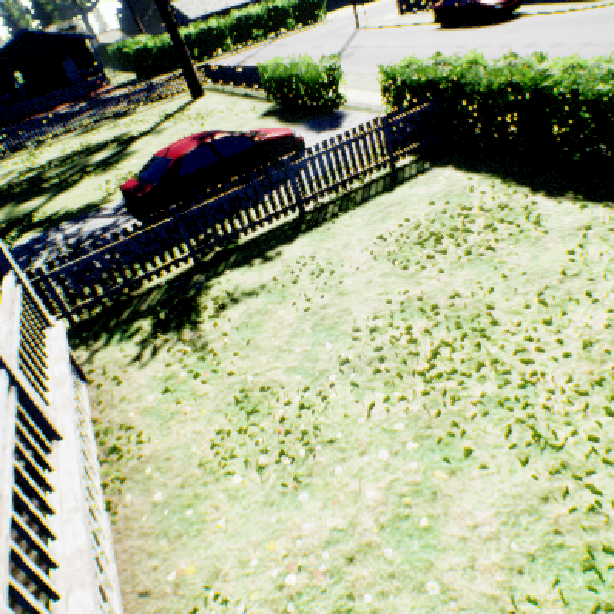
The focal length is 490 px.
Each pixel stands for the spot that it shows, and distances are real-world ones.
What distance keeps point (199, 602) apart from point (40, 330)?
13.3ft

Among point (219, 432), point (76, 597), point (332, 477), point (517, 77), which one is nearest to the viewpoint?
point (76, 597)

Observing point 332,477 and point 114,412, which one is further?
point 114,412

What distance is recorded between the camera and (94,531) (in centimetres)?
523

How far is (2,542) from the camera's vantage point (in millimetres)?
3397

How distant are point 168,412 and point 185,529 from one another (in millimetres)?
1775

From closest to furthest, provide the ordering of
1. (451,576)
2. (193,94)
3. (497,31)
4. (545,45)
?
(451,576) < (545,45) < (497,31) < (193,94)

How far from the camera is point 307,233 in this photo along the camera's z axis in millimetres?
9793

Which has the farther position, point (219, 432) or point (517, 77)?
point (517, 77)

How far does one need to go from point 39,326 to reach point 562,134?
9.27 m

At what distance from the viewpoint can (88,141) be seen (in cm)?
2484

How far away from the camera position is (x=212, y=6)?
180ft

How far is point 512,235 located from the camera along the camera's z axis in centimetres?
772

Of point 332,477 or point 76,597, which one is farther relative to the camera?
point 332,477

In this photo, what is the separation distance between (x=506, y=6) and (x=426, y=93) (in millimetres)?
15556

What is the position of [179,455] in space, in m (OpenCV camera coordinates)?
(-1.48, 1.69, 6.15)

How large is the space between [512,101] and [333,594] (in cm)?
903

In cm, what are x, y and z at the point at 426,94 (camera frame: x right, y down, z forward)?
(294, -523, 1140)

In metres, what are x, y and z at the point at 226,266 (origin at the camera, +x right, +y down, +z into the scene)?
(-1.56, -0.86, 9.64)

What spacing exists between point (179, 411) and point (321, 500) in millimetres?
2475

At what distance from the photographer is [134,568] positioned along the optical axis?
5191 mm

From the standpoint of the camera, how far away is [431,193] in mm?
9719

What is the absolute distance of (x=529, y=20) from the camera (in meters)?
20.8
